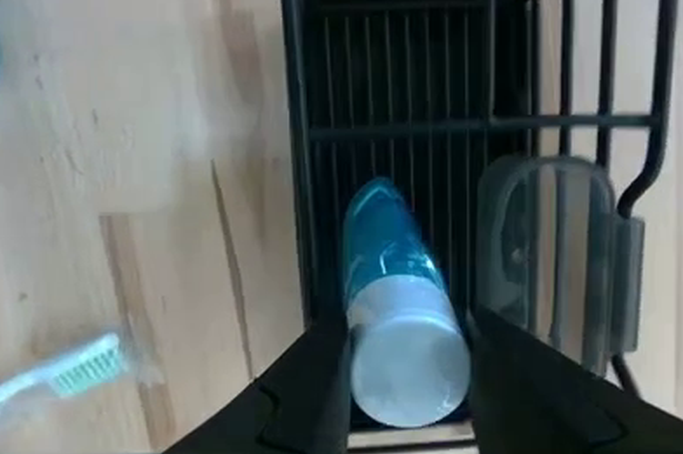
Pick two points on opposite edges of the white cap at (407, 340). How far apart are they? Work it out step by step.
Real size ≈ 2.7 cm
Endpoints: (404, 275), (413, 424)
Size in pixels = √((413 − 404)² + (424 − 275)²) = 149 px
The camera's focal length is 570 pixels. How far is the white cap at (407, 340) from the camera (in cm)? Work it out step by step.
Depth = focal length × real size ÷ size in pixels = 570 × 2.7 ÷ 149 = 10.3 cm
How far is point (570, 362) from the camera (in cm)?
8.1
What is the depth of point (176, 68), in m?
0.202
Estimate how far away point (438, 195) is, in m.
0.211
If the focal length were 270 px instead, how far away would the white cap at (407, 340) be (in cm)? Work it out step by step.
Depth = focal length × real size ÷ size in pixels = 270 × 2.7 ÷ 149 = 4.9 cm
